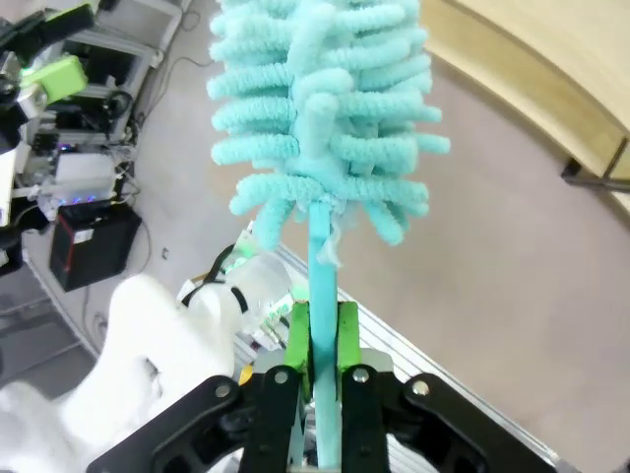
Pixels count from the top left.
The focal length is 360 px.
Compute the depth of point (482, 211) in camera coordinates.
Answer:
Roughly 21.0 inches from the viewpoint.
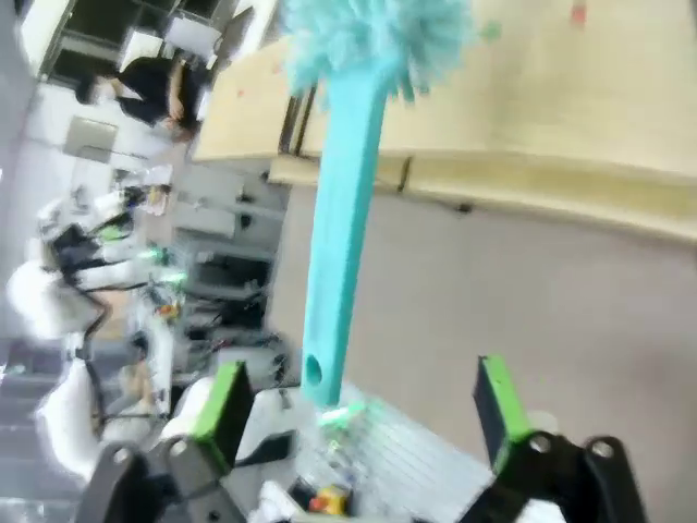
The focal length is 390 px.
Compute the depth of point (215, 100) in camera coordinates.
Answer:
Roughly 27.1 inches from the viewpoint.
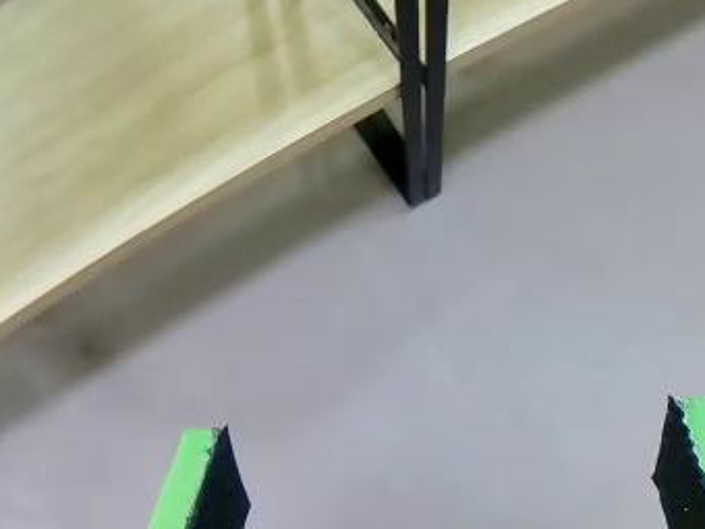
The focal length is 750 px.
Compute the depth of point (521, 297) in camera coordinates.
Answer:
Roughly 18.9 inches from the viewpoint.
